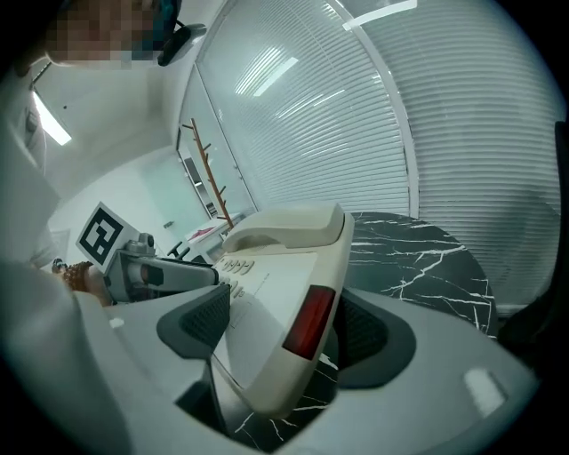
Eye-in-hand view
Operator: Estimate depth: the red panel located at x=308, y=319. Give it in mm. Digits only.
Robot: 59
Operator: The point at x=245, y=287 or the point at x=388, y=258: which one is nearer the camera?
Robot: point at x=245, y=287
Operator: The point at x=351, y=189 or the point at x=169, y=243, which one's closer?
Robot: point at x=351, y=189
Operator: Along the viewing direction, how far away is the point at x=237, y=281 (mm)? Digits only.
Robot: 112
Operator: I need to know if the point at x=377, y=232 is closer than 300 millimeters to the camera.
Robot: no
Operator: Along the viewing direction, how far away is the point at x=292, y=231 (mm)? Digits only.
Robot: 90
